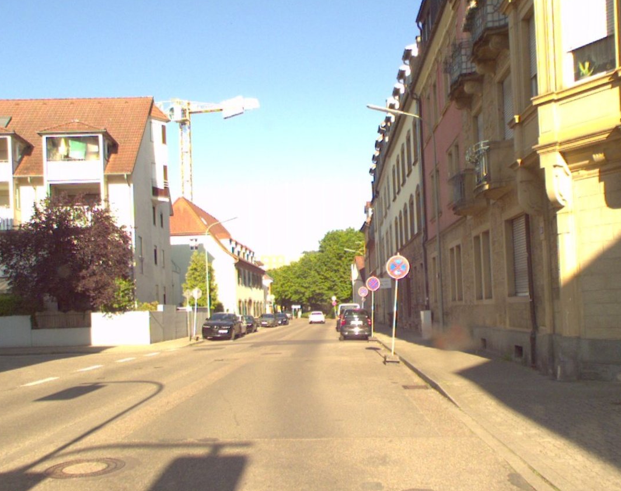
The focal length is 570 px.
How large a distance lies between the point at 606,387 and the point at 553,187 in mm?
3447

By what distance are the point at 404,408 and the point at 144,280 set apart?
1119 inches

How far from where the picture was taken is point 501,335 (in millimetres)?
14077

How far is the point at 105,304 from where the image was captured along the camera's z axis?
29.1 meters

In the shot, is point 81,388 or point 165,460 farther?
point 81,388

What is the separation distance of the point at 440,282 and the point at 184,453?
52.0 feet

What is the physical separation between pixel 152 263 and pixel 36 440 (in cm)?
2995

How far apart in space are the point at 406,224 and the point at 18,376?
21263 mm

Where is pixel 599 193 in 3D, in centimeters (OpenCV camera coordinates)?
(491, -84, 979)

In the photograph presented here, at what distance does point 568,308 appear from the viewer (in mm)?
10003

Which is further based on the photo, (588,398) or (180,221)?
(180,221)

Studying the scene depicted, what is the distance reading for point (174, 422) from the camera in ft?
28.1

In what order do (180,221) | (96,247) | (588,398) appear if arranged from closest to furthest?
(588,398), (96,247), (180,221)

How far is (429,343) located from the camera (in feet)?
65.0

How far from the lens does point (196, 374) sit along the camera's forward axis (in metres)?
14.9

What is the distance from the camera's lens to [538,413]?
7.92m

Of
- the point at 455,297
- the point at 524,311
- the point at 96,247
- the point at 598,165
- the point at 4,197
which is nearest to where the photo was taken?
the point at 598,165

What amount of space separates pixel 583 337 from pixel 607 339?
1.39 feet

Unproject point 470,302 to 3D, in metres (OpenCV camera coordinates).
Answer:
(4.94, 1.78, 17.38)

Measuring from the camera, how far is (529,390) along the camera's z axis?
9512 mm

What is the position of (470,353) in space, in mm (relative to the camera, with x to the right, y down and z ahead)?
(4493, 3019, 15688)

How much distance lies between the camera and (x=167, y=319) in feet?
105

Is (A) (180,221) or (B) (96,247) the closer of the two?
(B) (96,247)
